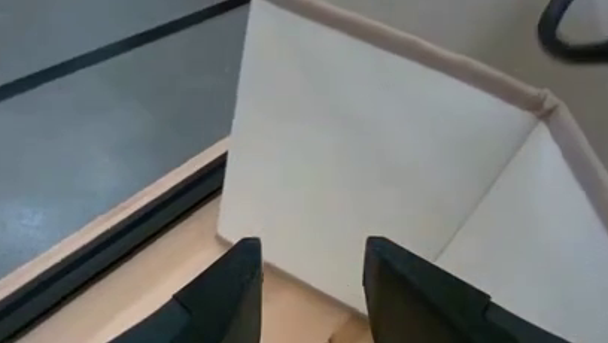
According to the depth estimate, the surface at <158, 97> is 1493 mm from the camera.
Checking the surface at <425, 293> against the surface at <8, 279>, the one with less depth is the surface at <425, 293>.
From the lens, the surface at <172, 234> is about 357 mm away.
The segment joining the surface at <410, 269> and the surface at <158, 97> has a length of 1507 mm.
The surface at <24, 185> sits 1162 mm from the camera.
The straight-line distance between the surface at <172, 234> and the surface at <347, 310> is 141 mm.
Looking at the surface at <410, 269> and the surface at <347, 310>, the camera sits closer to the surface at <410, 269>.
